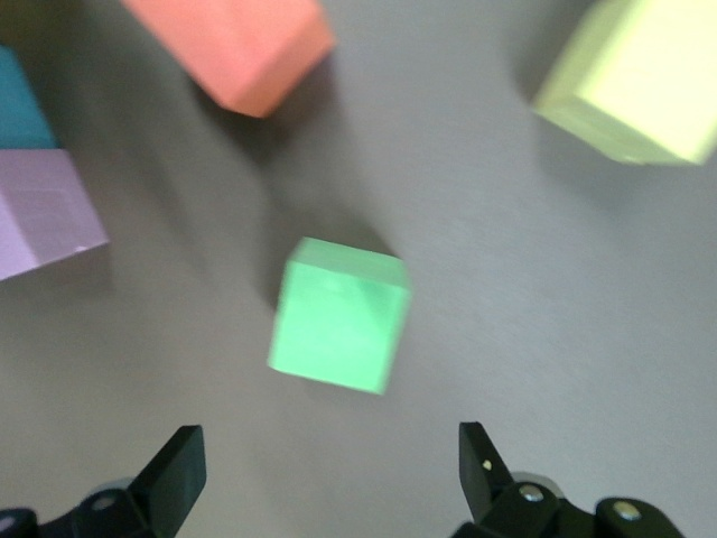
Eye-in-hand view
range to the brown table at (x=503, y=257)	26.5 cm
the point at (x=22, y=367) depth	29.6 cm
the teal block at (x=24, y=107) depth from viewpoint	23.7 cm
